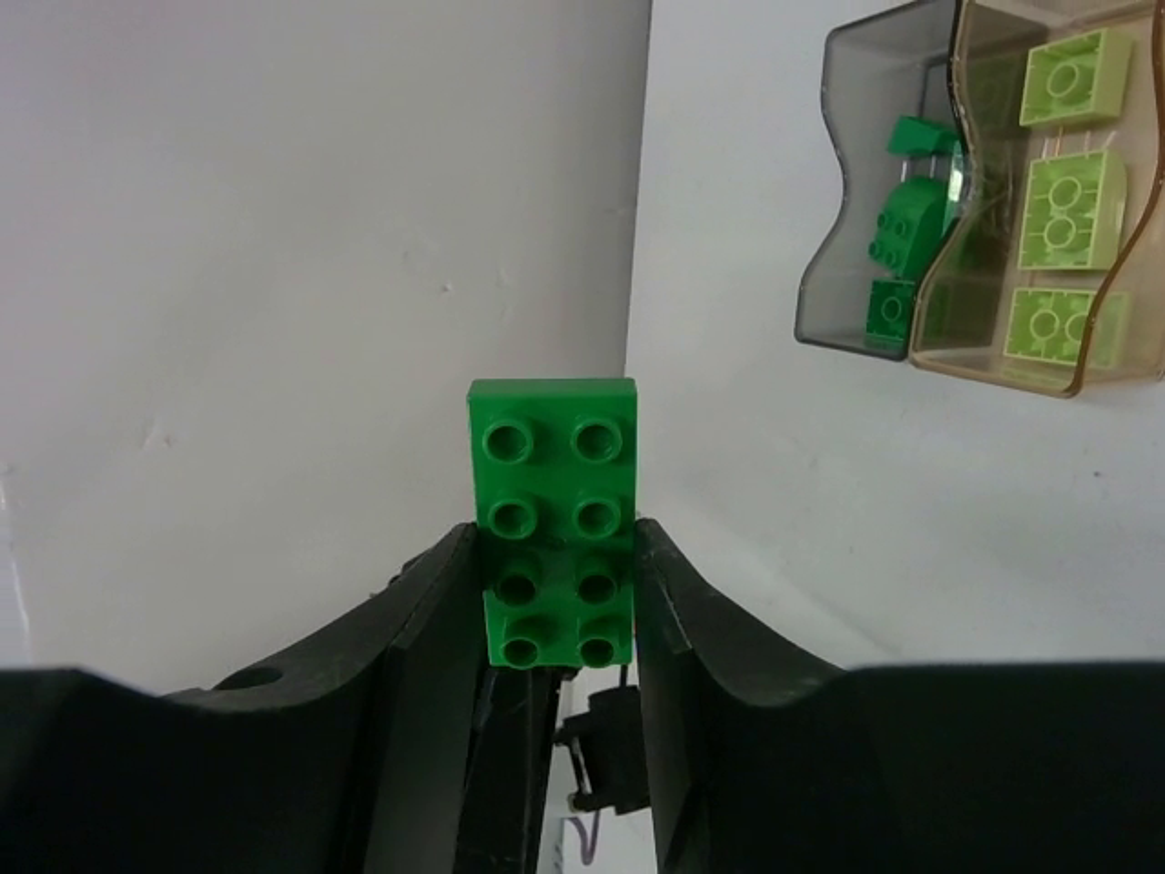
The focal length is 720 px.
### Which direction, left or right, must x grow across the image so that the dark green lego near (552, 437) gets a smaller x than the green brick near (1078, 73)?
Right.

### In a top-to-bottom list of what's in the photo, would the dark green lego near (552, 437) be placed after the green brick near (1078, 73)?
Yes.

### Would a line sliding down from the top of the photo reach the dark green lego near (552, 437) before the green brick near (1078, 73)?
No.

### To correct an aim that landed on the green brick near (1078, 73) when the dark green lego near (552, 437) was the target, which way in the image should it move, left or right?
Left.

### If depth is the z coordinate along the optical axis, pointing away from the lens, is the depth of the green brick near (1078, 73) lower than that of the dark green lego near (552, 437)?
No.

